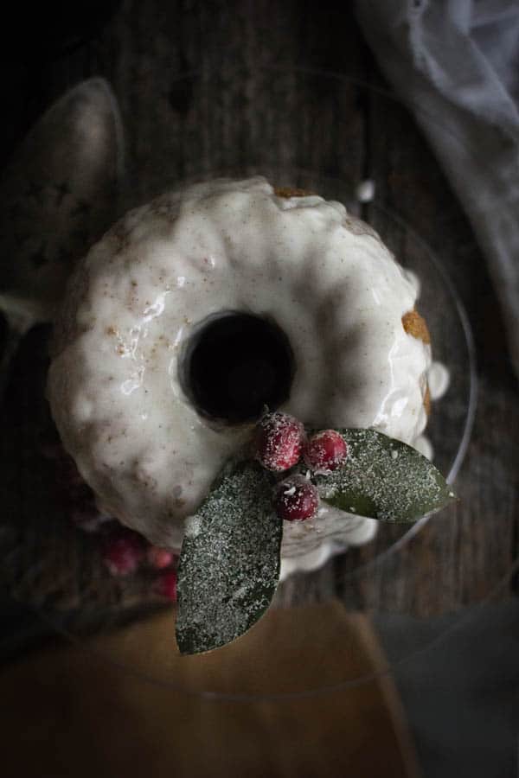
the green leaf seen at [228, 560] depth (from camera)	412 mm
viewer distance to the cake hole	455 mm
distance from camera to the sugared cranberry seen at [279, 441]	399 mm
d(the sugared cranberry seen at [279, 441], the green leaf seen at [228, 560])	46 mm
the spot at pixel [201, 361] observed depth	454 mm
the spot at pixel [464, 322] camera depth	520 mm
